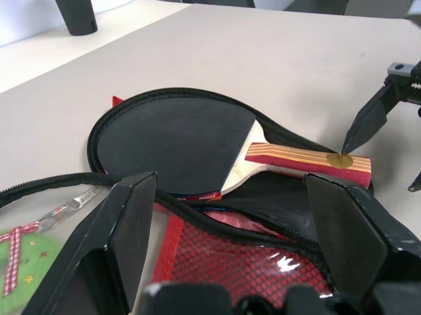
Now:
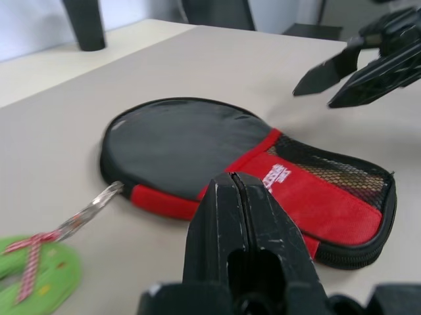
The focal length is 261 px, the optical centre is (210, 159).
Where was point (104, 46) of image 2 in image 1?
[95, 30]
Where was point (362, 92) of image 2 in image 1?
moved
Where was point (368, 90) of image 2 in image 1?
moved
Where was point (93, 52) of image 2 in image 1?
[83, 37]
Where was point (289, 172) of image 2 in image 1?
moved
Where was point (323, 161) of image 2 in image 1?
moved
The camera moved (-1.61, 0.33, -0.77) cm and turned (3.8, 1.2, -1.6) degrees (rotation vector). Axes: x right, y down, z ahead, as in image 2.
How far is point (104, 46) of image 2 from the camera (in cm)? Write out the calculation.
Match in image 1: (95, 30)
Lens distortion: small
Without the rotation = (95, 30) rotated by (-3.8, -1.2, 1.6) degrees = (95, 47)
Parallax in x = 95 - 104 = -9 px, too small to triangulate
Depth ≈ 58.1 cm
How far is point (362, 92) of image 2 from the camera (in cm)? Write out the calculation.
Match in image 1: it moved, so can't triangulate
Depth ≈ 20.8 cm
